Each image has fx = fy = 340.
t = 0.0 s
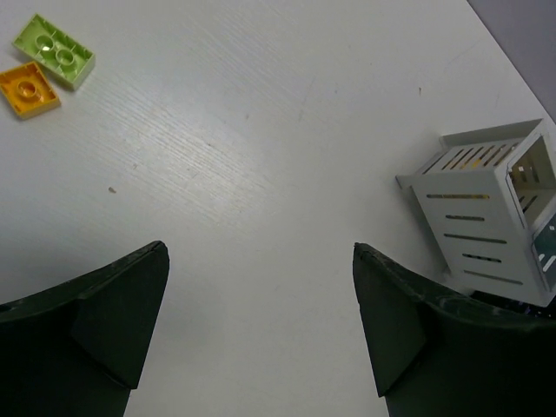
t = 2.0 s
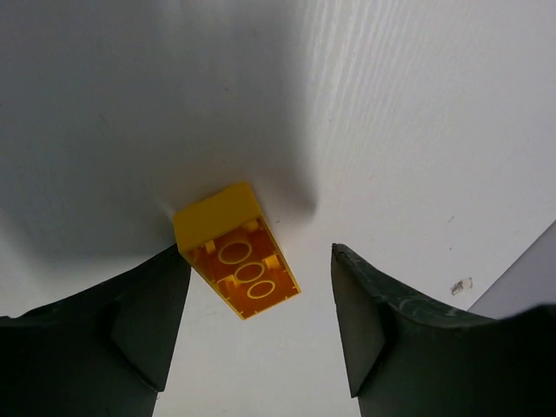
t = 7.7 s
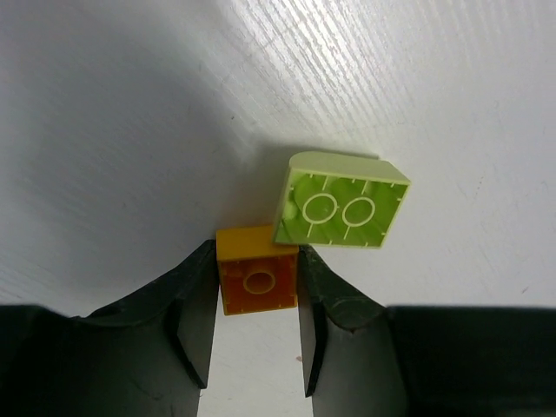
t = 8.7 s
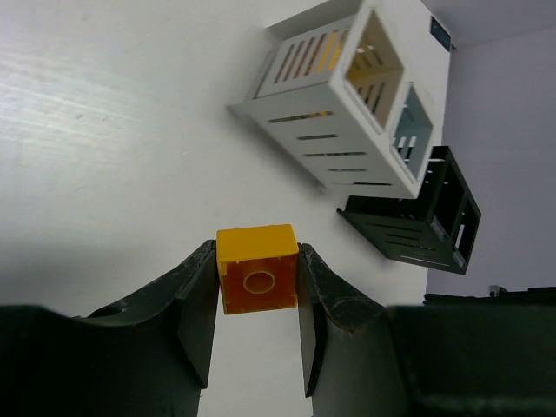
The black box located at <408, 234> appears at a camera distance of 46 centimeters.
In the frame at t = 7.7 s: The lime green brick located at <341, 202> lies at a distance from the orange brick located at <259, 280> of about 5 centimeters.
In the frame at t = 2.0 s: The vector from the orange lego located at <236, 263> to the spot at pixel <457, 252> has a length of 19 centimeters.
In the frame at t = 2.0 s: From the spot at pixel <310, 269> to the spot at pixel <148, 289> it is 12 centimeters.
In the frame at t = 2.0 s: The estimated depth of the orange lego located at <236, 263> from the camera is 13 centimeters.
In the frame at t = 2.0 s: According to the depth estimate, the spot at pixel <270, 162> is 13 centimeters from the camera.
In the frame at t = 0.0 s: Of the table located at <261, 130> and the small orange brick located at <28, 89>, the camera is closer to the small orange brick.
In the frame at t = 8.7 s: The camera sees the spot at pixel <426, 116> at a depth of 38 centimeters.
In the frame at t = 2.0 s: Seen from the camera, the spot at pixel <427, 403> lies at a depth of 6 centimeters.
